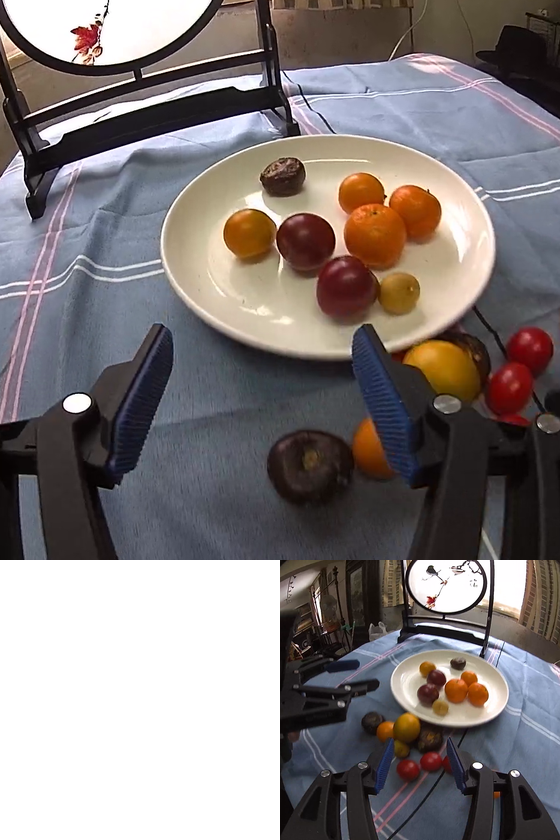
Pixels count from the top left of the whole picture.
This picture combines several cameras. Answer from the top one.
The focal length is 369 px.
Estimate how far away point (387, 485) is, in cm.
14.9
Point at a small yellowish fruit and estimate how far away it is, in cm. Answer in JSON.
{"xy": [398, 293], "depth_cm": 21.8}
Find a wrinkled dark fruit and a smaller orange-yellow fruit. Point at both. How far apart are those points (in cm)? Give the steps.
Wrinkled dark fruit: at (283, 176), depth ≈ 33.1 cm
Smaller orange-yellow fruit: at (248, 232), depth ≈ 26.5 cm
Offset across the image ≈ 6.0 cm
Depth offset = 33.1 − 26.5 = 6.6 cm
Straight-line distance = √(offset across the image² + depth offset²) = √(6.0² + 6.6²) = 8.9 cm
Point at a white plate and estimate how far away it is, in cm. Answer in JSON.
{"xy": [476, 230], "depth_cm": 24.9}
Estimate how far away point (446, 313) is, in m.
0.193
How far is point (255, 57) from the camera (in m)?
0.431
